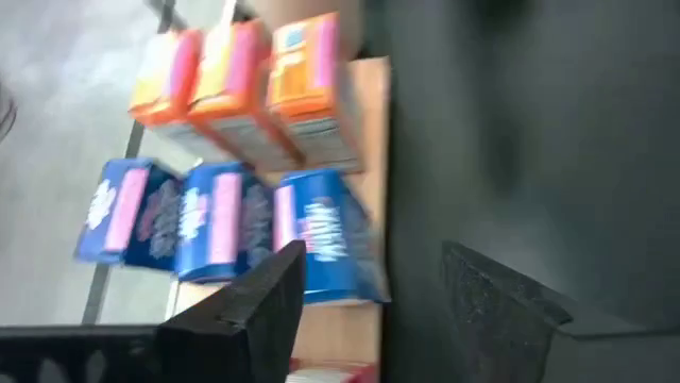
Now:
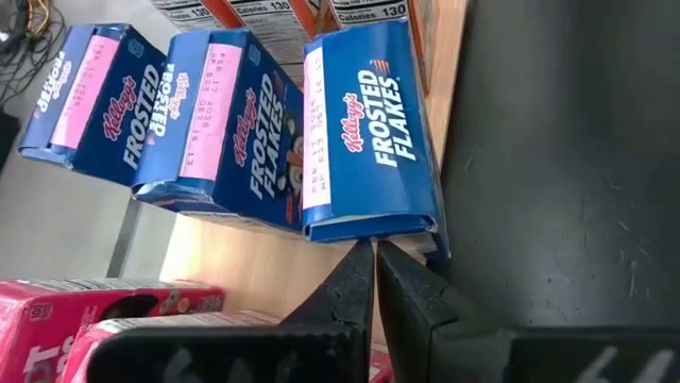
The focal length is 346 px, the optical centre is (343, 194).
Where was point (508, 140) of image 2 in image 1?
[431, 194]
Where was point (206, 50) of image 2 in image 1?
[214, 180]
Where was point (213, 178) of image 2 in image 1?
[233, 260]
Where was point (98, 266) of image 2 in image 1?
hidden
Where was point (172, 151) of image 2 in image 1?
[201, 246]
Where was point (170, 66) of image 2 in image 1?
[189, 191]
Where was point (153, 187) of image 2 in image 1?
[191, 271]
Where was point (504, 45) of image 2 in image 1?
[419, 122]
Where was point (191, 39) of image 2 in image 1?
[202, 173]
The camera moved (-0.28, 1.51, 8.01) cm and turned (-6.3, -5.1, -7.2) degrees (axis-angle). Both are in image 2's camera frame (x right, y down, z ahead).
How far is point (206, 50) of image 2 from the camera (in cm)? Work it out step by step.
In image 1: (214, 180)
Lens distortion: small
Without the rotation = (214, 180) rotated by (6.3, 5.1, 7.2) degrees = (252, 129)
Disparity in y = 129 - 50 = 79 px
Pixels from centre = 129 - 194 = -65 px
Depth = (focal length × move down - pixels from centre × move ahead) / disparity = (346 × 1.51 - (-65) × 8.01) / 79 = (522.46 - (-520.65)) / 79 = 1043.11 / 79 = 13.2 cm
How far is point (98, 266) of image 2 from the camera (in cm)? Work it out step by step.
In image 1: hidden, so can't triangulate
Estimated depth ≈ 147.3 cm
